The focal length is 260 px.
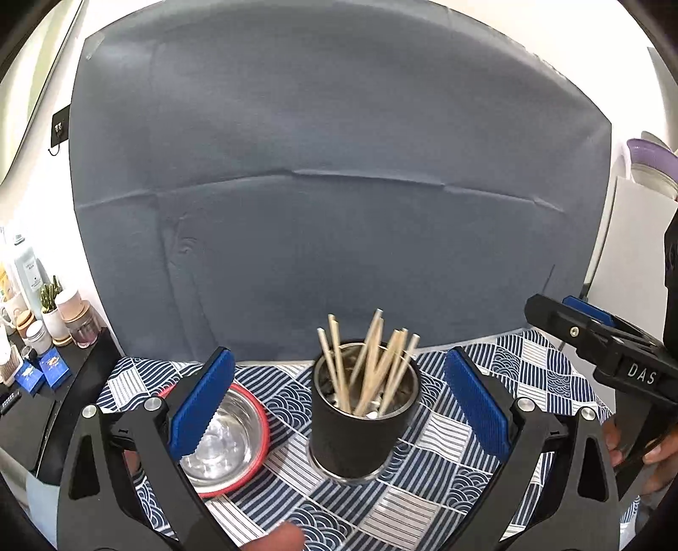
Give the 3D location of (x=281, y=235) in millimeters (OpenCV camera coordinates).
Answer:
(-73, -54, 333)

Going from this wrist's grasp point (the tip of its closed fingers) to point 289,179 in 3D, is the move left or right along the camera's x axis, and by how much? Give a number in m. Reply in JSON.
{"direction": "left", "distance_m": 0.059}

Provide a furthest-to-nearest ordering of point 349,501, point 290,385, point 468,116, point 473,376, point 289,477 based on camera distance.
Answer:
point 290,385 > point 468,116 > point 289,477 > point 349,501 > point 473,376

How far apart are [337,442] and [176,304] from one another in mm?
314

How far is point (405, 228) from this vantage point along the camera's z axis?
0.355 meters

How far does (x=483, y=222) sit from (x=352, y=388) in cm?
32.1

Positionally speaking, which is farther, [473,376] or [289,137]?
[289,137]

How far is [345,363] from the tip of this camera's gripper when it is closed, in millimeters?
158

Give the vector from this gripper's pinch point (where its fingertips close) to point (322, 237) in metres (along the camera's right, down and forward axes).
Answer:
(-0.020, -0.086, 0.213)

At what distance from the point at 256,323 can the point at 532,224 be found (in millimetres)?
526

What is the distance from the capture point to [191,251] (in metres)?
0.323

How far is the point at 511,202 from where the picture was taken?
0.360 metres

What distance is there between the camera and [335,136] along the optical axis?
0.286 metres

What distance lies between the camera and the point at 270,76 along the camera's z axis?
23.8 centimetres

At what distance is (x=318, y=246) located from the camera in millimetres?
348

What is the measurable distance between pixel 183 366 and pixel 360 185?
424 mm

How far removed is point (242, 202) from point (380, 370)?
0.257 metres

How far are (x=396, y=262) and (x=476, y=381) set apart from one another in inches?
12.00

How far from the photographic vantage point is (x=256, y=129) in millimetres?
267

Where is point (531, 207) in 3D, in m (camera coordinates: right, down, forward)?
(0.357, -0.127, 0.370)

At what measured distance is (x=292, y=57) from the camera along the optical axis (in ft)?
0.755

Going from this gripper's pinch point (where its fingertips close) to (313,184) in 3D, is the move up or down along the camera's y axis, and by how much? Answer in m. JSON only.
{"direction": "up", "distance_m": 0.149}

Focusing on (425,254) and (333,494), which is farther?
(425,254)

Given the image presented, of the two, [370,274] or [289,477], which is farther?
[370,274]

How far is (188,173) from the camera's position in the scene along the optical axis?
0.900 ft

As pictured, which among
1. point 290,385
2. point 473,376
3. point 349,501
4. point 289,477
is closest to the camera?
point 473,376

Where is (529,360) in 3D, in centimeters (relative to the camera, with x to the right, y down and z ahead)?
(43.2, 18.8, 44.6)
